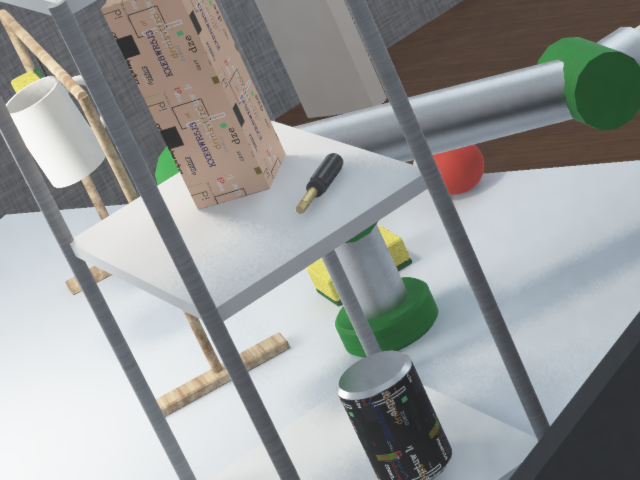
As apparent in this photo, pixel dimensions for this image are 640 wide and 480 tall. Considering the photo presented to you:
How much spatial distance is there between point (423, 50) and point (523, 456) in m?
3.34

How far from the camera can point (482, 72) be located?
515.5 cm

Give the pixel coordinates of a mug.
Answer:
[56,131]

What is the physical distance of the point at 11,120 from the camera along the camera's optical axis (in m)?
2.18

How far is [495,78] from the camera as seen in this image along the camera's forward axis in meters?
2.40

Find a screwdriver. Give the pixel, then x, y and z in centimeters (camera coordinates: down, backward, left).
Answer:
(321, 180), at (-5.2, -207.5, -0.1)

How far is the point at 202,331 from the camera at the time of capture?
253.9 cm

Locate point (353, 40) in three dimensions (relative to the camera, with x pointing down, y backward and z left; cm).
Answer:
(-43.3, -516.1, -7.3)

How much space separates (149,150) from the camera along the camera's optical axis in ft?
17.33

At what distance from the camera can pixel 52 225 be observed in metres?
2.22

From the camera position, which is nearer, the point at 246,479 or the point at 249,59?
the point at 246,479

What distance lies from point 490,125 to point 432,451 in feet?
1.27

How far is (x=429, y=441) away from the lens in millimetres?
2161

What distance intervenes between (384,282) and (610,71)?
1.041ft

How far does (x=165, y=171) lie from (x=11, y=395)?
494mm

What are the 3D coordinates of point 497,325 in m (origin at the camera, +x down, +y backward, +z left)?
(0.075, -2.087, -0.156)

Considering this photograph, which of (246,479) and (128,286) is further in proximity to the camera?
(128,286)

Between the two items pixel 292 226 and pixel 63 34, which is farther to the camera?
pixel 292 226

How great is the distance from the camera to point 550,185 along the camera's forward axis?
2.66 metres
